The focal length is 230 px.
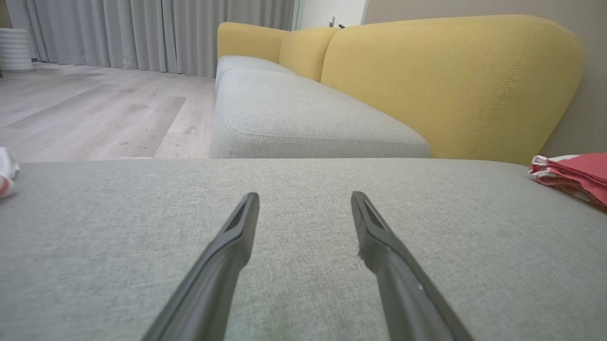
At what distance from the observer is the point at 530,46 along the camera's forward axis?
48.6 cm

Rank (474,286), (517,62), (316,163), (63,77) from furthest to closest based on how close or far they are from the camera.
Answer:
(63,77)
(517,62)
(316,163)
(474,286)

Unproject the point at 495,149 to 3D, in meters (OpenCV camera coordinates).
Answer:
(0.497, -0.082, 0.584)

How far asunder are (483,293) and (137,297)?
179 mm

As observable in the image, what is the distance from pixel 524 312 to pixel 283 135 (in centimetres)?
43.0

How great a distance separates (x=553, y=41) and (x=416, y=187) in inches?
23.67

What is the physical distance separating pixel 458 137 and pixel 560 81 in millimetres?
260

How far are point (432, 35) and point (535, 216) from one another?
2.279ft

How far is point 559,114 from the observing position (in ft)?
1.93

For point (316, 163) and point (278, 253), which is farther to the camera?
point (316, 163)

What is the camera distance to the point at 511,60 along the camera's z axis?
1.656ft

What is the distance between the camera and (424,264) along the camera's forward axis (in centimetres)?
14.2

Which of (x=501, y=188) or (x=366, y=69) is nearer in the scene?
(x=501, y=188)

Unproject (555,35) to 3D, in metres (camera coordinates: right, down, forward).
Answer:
(0.570, -0.330, 0.482)

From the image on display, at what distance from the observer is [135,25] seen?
8.569 feet

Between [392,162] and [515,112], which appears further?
[515,112]

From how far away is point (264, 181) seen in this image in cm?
21.3

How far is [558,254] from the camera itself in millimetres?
171

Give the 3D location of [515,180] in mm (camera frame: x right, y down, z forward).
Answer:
(311, -1, 329)

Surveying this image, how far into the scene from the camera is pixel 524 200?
25.9 cm

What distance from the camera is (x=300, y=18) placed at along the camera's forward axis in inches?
107.50

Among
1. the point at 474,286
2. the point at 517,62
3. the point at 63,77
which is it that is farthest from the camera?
the point at 63,77

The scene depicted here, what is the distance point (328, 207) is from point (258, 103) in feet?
1.54
